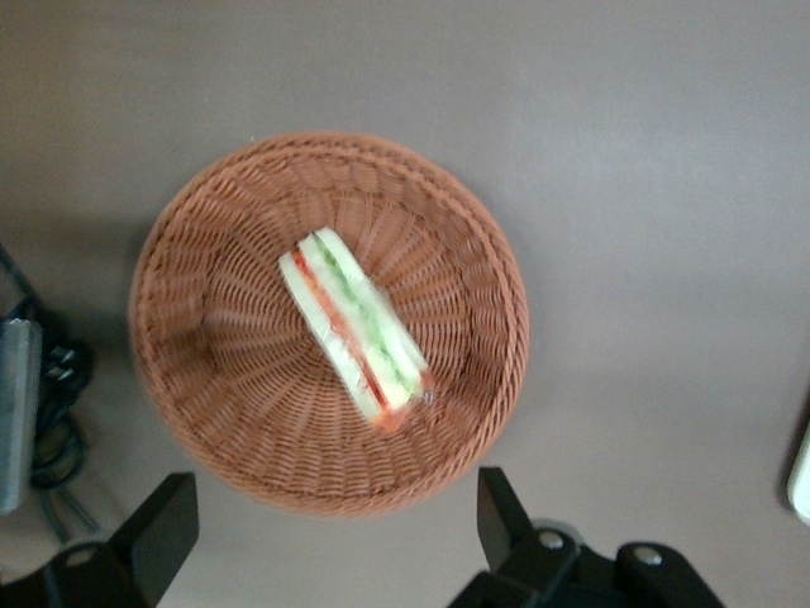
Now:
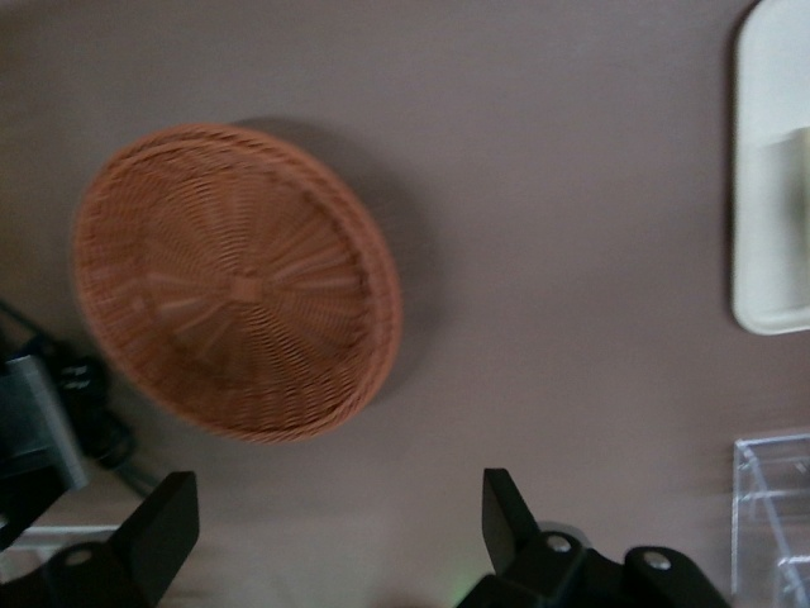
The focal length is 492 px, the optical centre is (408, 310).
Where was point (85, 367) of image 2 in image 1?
[73, 353]
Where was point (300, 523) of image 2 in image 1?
out of view
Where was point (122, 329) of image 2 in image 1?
[164, 326]
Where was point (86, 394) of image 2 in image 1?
[59, 387]
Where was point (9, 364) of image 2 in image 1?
[7, 325]
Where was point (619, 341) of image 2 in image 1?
[678, 491]
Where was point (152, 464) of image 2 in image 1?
[92, 494]
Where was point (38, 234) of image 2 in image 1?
[95, 182]
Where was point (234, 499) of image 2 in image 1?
hidden
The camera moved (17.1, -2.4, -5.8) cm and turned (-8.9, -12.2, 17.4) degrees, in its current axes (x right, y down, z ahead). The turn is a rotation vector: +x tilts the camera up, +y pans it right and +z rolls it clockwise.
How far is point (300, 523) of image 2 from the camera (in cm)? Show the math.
Match in image 1: out of view, so can't triangulate
Estimated depth ≈ 59.9 cm
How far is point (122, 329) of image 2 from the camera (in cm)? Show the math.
Match in image 1: (164, 326)
Lens distortion: small
Without the rotation = (164, 326) rotated by (8.9, 12.2, -17.4) degrees = (286, 304)
Shift in x = 286 − 122 = 164 px
Pixels from centre = 286 − 408 = -122 px
Depth = (focal length × move right − pixels from centre × move ahead) ÷ shift = (492 × 17.1 − (-122) × (-5.8)) ÷ 164 = (8413.2 − 707.6) ÷ 164 = 7705.6 ÷ 164 = 47.0 cm
